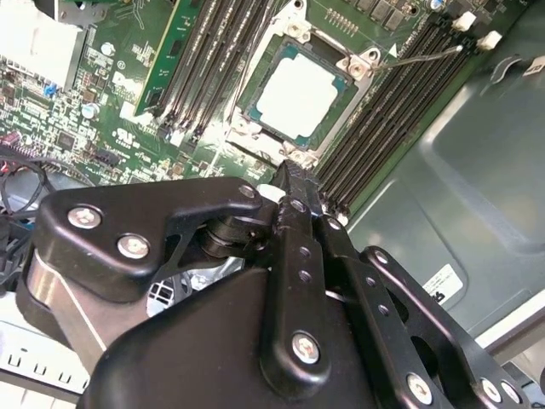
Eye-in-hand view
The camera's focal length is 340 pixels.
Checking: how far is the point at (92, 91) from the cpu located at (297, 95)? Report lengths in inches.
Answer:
About 5.5 inches.
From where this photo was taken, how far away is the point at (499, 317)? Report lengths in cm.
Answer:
It's about 12.6 centimeters away.
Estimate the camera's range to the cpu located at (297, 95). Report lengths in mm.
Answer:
Depth: 219 millimeters.
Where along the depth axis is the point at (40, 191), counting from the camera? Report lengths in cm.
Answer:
Approximately 26.2 centimeters.
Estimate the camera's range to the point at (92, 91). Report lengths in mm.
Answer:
Somewhere near 228 millimeters.
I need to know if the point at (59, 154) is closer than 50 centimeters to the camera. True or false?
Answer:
true
